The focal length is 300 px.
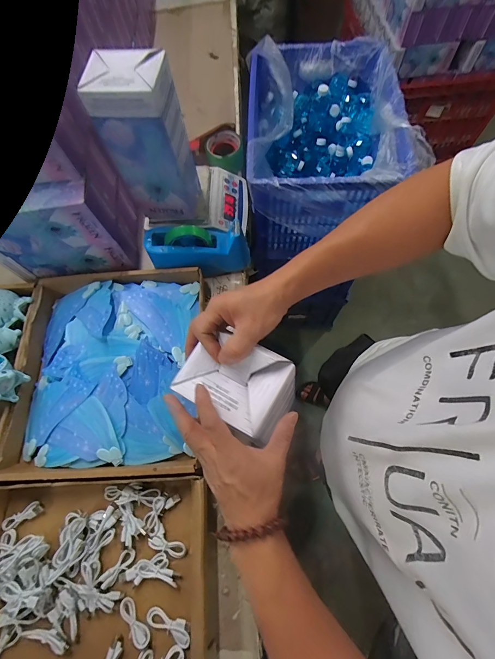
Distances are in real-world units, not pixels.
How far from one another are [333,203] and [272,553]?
0.643m

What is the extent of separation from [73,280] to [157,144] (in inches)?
13.44

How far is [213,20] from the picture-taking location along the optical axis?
1.114 meters

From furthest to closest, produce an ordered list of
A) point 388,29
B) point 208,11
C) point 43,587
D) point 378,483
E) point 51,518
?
point 388,29
point 208,11
point 51,518
point 43,587
point 378,483

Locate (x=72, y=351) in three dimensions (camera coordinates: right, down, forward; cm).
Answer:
(-32.2, 4.1, 56.0)

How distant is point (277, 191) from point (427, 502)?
0.608 m

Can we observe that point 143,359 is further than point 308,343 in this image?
No

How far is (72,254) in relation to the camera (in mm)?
627

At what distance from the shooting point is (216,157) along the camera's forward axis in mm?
748

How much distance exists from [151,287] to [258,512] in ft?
1.595

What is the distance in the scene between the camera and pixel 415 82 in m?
1.357

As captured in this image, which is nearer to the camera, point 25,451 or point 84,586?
point 84,586

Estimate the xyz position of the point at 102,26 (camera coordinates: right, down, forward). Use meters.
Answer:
(-0.311, -0.652, 0.654)

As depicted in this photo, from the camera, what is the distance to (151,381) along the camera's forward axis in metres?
0.543

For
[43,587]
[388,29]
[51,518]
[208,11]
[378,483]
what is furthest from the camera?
[388,29]

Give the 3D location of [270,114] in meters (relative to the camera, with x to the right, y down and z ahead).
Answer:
(0.070, -0.648, 0.918)

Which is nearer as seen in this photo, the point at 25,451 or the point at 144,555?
the point at 144,555

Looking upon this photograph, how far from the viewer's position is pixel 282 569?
26.0cm

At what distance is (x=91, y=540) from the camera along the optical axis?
488 millimetres

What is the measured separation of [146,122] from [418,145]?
57.8cm

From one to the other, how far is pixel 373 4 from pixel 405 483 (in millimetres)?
2092

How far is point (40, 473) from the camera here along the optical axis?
1.647 feet

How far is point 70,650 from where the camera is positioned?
452 mm
